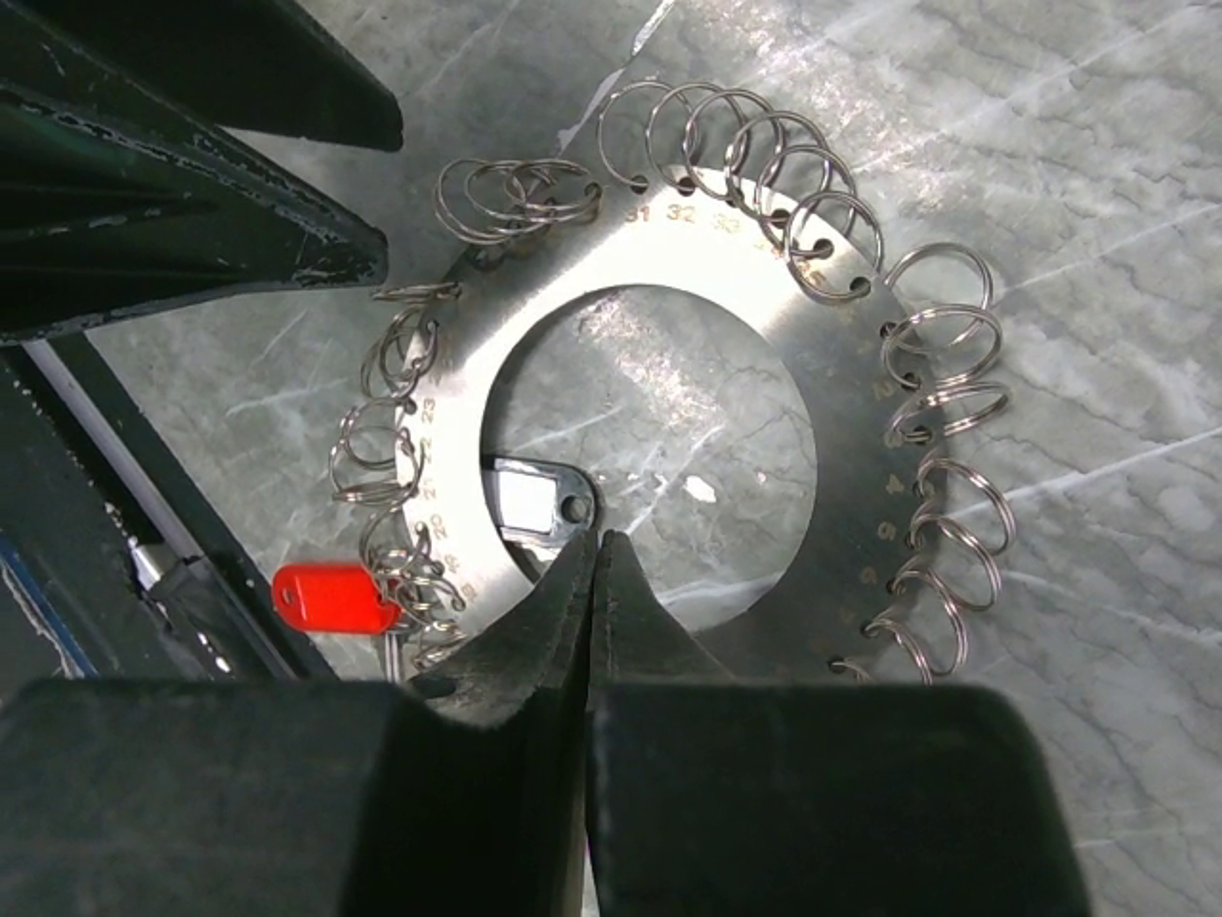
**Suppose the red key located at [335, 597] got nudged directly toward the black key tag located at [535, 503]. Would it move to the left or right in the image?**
right

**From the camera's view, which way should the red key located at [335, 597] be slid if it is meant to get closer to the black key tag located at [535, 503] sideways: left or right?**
right

